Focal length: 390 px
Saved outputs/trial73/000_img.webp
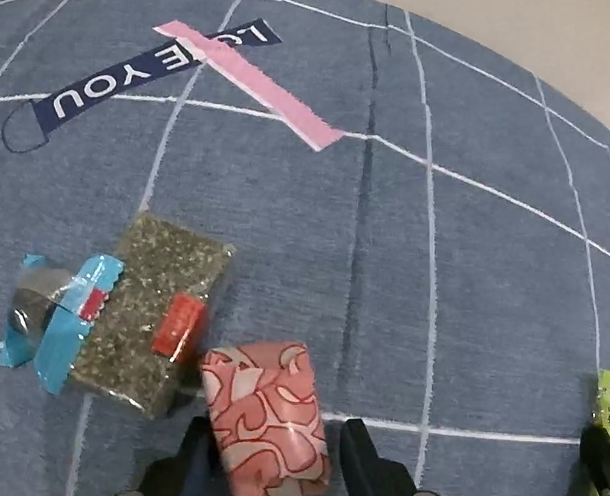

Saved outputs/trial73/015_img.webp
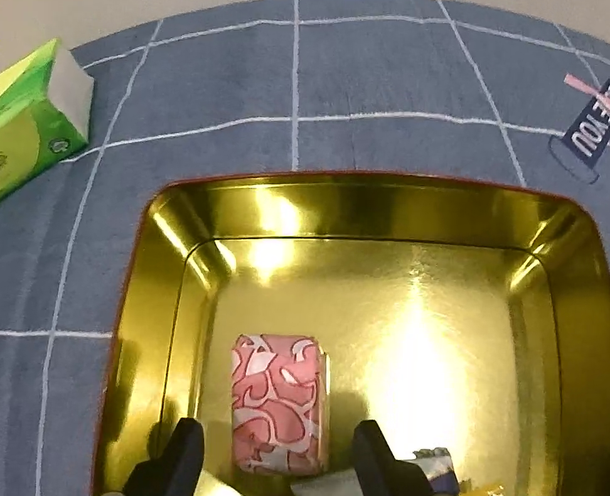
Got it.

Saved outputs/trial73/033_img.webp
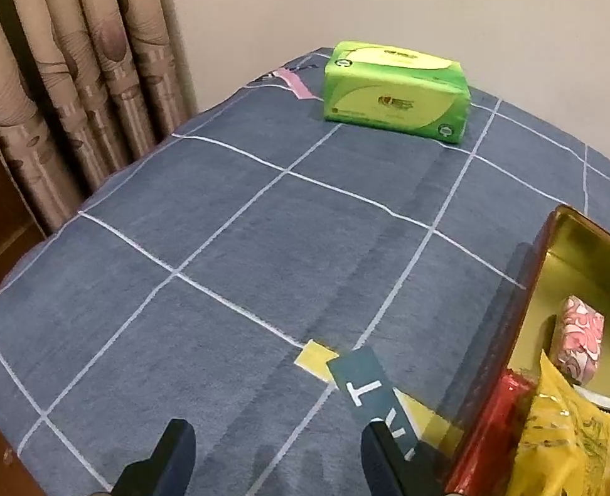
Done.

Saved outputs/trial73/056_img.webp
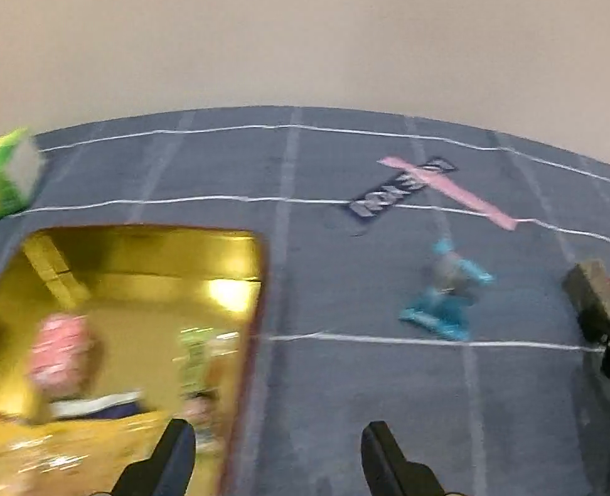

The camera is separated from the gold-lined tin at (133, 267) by 24.9 centimeters.
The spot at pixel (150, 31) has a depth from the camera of 37.2 centimeters.
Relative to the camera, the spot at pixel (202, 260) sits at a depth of 23.9 centimeters.
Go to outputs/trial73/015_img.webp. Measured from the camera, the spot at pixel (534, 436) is 12.7 centimeters away.
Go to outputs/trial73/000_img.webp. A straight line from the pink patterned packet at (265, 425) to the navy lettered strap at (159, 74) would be 17.4 centimeters long.
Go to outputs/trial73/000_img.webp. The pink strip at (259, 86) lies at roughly 18.4 centimeters from the camera.
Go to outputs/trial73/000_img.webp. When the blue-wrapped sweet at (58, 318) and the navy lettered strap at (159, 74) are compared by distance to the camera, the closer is the blue-wrapped sweet.
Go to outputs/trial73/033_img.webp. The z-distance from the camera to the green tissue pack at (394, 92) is 32.6 centimeters.
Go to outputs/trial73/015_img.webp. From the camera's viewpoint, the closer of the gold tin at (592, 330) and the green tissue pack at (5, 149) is the gold tin.
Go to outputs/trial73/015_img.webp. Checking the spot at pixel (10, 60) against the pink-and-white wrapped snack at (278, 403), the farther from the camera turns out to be the spot at pixel (10, 60).
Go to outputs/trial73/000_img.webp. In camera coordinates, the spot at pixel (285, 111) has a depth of 18.0 centimeters.
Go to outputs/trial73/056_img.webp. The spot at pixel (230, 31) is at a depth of 37.7 centimeters.
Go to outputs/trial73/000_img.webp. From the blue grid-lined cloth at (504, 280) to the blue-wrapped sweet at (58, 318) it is 18.5 centimeters.
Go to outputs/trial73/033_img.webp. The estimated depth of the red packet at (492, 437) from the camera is 15.9 centimeters.
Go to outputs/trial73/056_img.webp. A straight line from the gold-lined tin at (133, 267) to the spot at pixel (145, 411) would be 11.1 centimeters long.
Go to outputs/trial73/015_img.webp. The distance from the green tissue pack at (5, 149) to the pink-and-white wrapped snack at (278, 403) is 23.8 centimeters.
